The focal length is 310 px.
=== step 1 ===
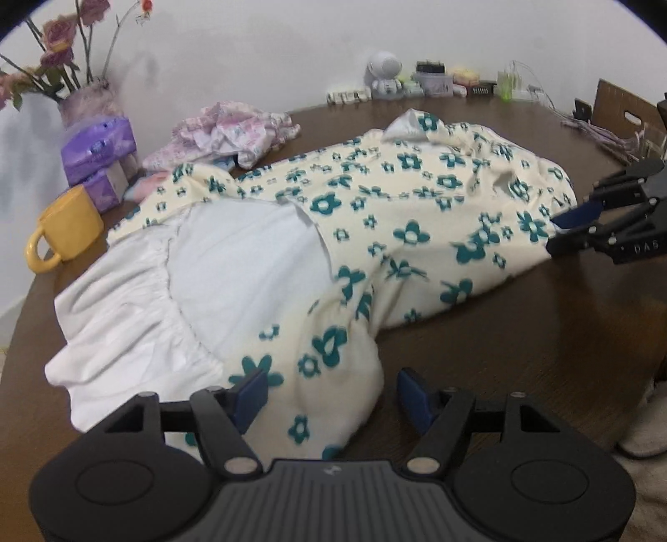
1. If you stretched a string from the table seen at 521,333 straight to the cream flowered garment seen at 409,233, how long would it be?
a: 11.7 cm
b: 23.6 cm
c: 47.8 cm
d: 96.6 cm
a
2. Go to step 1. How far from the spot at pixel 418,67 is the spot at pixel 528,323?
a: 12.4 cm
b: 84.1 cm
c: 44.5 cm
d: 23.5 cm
b
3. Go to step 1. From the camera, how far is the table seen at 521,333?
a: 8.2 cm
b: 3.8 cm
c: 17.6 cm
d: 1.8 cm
c
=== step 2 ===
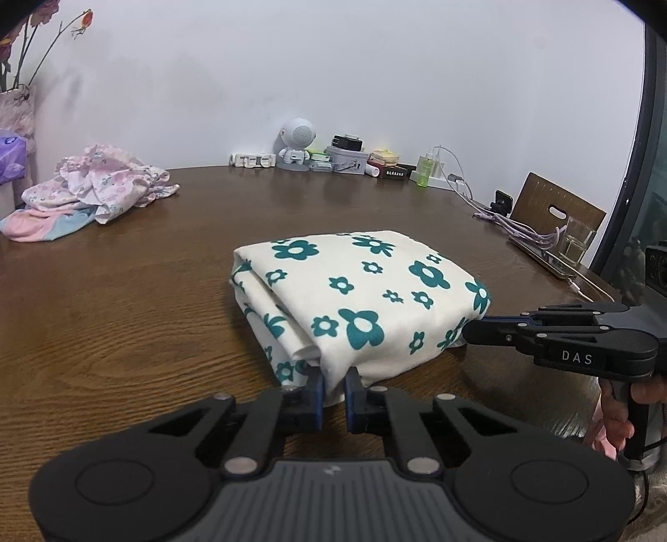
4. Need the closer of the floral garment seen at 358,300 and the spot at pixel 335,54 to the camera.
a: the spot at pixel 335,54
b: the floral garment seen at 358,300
b
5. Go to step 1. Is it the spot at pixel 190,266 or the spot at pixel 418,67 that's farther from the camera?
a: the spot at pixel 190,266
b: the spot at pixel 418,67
b
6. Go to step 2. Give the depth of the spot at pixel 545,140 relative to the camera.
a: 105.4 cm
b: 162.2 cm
a
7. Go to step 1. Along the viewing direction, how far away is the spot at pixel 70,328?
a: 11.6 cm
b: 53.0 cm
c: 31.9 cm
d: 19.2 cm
d
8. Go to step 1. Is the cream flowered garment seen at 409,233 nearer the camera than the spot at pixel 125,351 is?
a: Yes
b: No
b
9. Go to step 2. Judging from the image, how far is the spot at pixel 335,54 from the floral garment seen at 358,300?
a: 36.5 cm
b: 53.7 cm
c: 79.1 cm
c
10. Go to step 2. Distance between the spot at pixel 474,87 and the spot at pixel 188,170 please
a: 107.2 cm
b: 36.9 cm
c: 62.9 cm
a
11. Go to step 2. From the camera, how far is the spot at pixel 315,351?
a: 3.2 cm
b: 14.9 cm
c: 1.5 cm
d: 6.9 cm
b
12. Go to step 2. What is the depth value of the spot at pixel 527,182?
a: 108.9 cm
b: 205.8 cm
a
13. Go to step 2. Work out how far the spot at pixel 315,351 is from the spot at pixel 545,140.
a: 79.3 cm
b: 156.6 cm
b
